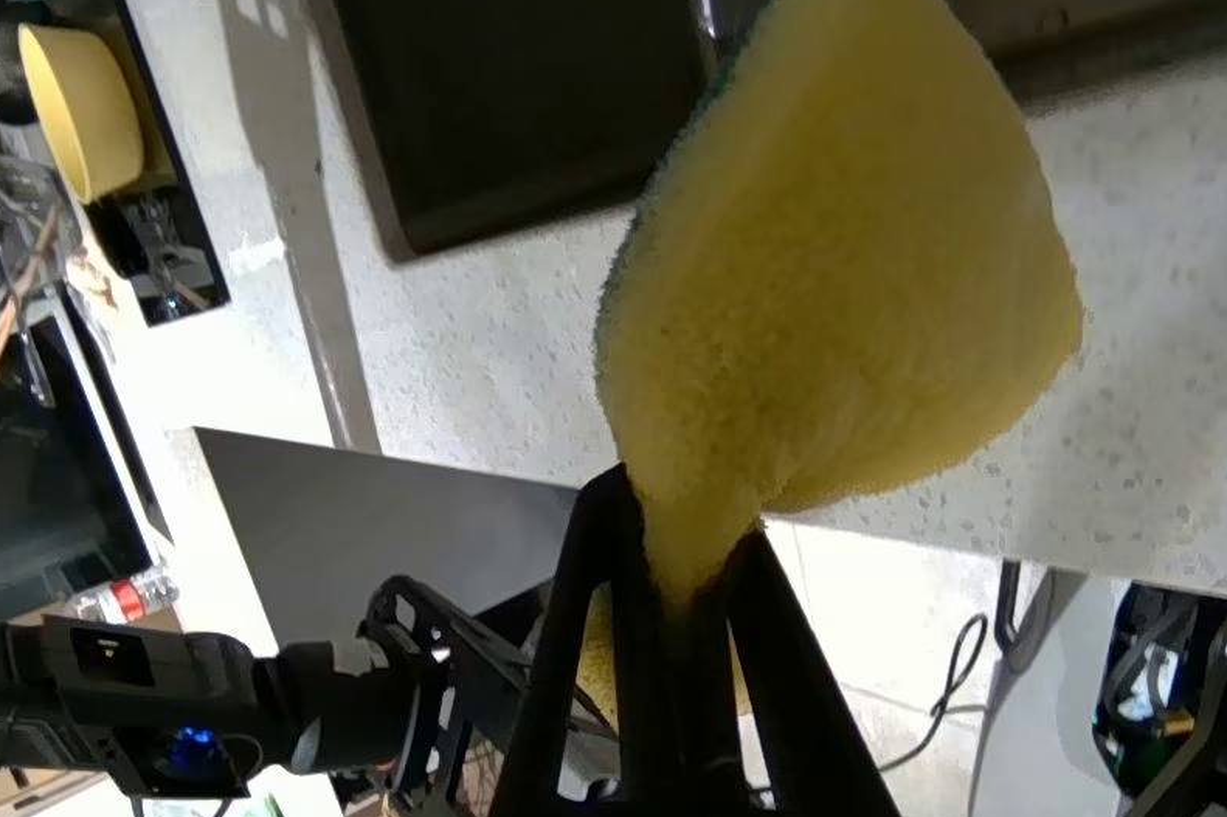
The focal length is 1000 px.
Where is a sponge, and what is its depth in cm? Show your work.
Position in the image: (841, 313)
Edges: (598, 367), (1029, 141)
Apparent size = sqrt((1029 - 598)**2 + (367 - 141)**2) = 487 px
Real size ~ 5.2 cm
Depth = focal length * real size / apparent size = 1000 * 5.2 / 487 = 10.7 cm
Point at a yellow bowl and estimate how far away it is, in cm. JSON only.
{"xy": [89, 120], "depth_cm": 69.9}
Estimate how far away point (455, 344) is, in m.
0.441
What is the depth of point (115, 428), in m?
1.314
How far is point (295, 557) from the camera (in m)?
1.259
